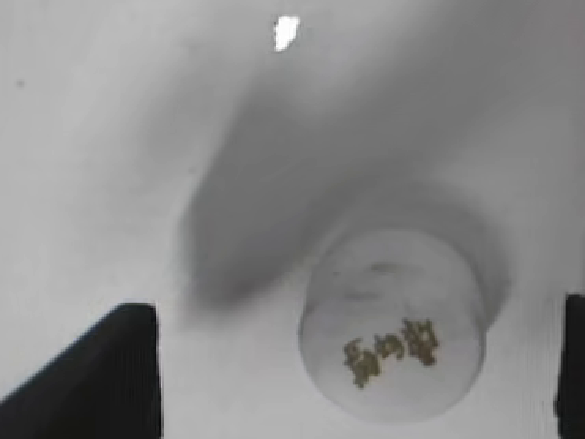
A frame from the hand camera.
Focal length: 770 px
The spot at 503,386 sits 131mm from the camera.
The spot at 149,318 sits 116mm from the camera.
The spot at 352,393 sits 121mm from the camera.
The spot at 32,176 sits 132mm from the camera.
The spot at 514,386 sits 131mm from the camera.
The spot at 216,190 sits 126mm from the camera.
